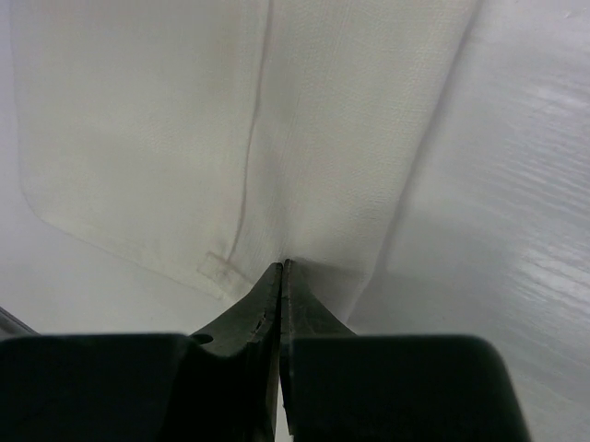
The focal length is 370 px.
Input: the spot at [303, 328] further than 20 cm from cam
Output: no
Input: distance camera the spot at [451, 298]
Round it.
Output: 13 cm
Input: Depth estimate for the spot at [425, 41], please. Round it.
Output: 10 cm
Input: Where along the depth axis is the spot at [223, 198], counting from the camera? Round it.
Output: 16 cm
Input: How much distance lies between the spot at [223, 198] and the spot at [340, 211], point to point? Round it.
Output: 6 cm
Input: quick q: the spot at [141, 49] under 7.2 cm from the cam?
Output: no
